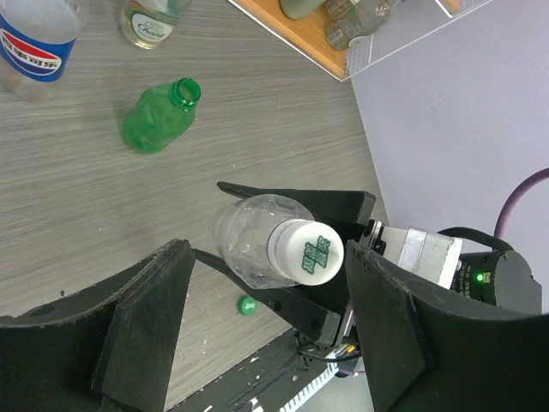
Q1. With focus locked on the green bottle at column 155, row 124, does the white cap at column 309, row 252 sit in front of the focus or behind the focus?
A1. in front of the focus

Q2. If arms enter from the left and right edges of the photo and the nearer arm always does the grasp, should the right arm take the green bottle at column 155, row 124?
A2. no

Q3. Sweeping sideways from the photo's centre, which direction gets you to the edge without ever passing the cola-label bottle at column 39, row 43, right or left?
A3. right

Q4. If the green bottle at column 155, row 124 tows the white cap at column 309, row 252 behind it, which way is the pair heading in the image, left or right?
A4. left

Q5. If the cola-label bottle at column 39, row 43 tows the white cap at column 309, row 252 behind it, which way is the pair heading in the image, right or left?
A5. left

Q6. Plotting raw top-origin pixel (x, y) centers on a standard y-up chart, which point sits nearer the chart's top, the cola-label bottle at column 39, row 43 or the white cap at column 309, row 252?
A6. the white cap

